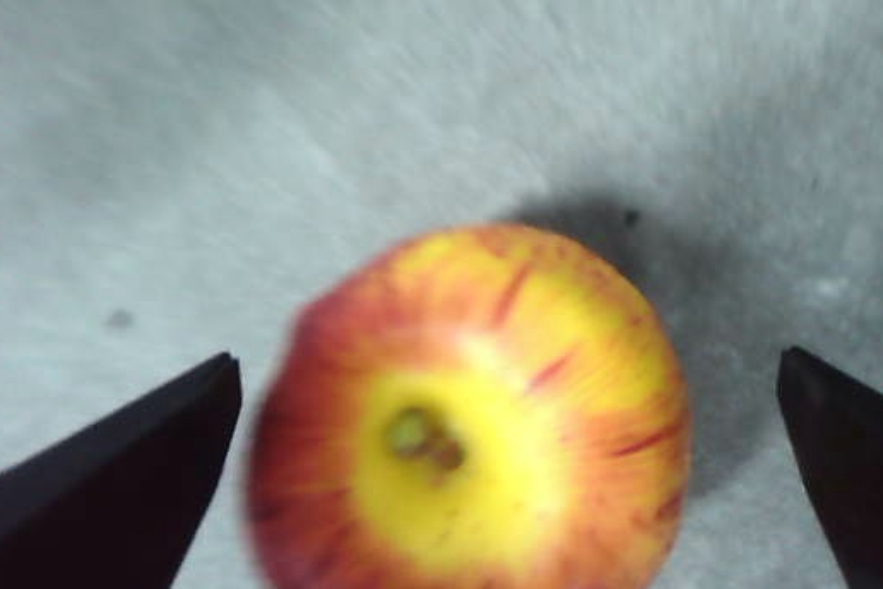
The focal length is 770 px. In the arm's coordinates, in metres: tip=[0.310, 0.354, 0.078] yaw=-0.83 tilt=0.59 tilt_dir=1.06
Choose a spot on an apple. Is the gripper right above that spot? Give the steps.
Apple: pixel (471, 423)
Spot straight below the gripper: (516, 375)
Gap right in the image ≈ -0.003 m
Gap up in the image ≈ -0.006 m
Image right, in the arm's axes = (cos(yaw), sin(yaw)) = (cos(-0.83), sin(-0.83)) = (0.675, -0.738)
Image up, in the arm's axes = (-sin(yaw), cos(yaw)) = (0.738, 0.675)
Move = gap right × image right + gap up × image up = -0.003 × (0.675, -0.738) + (-0.006) × (0.738, 0.675) = (-0.006, -0.002) m
New position = tip + move = (0.310, 0.354) + (-0.006, -0.002) = (0.304, 0.352) m
Distance to move = √((-0.006)² + (-0.002)²) = 0.006 m
Lined up (within 0.02 m)? 0.006 < 0.02, so yes
